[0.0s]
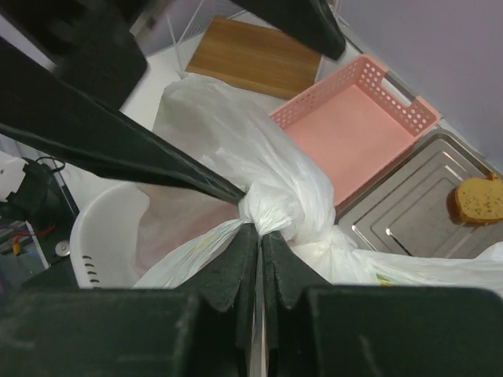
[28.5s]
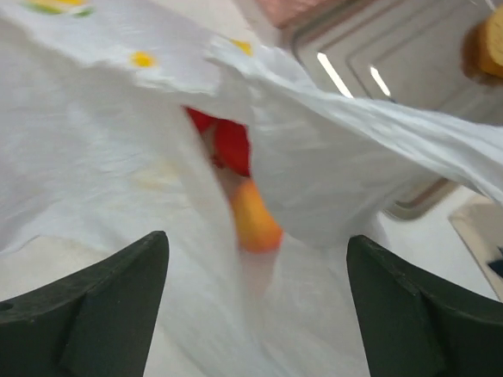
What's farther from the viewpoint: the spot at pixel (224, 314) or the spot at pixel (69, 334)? the spot at pixel (224, 314)
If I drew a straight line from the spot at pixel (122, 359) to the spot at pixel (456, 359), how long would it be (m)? roughly 0.082 meters
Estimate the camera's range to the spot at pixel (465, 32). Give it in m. roughly 0.454 meters
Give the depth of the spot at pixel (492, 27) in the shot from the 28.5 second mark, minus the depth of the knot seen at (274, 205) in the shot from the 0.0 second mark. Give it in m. 0.288 meters
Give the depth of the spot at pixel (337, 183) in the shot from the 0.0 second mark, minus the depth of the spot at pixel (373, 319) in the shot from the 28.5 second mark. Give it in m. 0.547 meters
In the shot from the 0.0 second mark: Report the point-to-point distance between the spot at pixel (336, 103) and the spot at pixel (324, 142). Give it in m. roughly 0.106 meters
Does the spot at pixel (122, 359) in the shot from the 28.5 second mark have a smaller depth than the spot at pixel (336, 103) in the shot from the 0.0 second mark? yep
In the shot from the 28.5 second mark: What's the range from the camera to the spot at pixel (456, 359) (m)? roughly 0.066 meters
